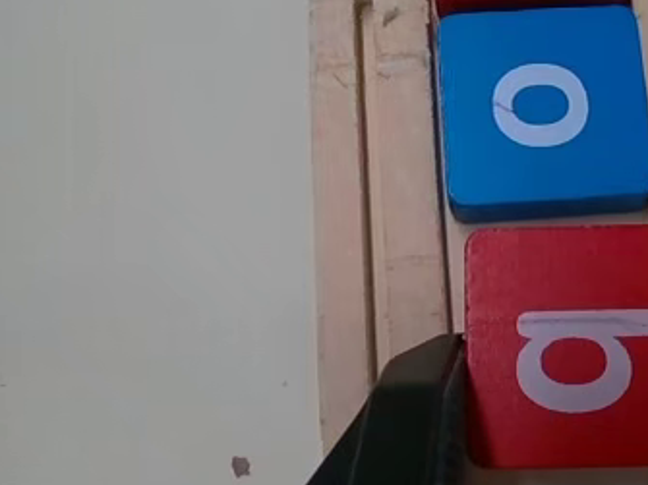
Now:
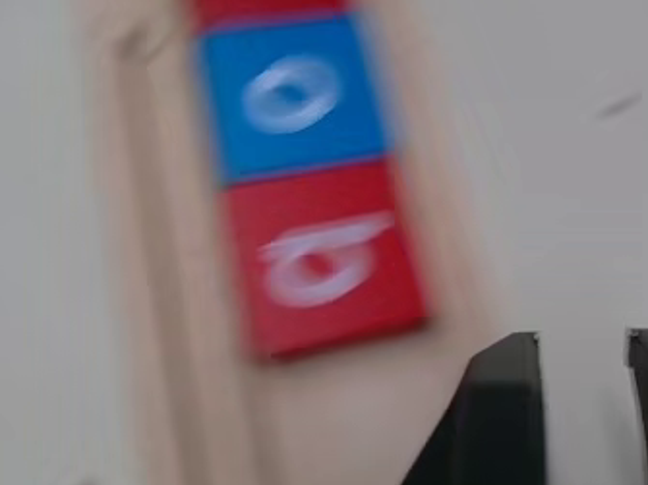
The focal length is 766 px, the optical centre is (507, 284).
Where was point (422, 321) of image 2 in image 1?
moved
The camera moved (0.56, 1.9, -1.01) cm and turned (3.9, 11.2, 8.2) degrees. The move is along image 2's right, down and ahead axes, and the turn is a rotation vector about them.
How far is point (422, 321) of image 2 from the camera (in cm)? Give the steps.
Match in image 1: it moved, so can't triangulate
Depth ~ 12.6 cm
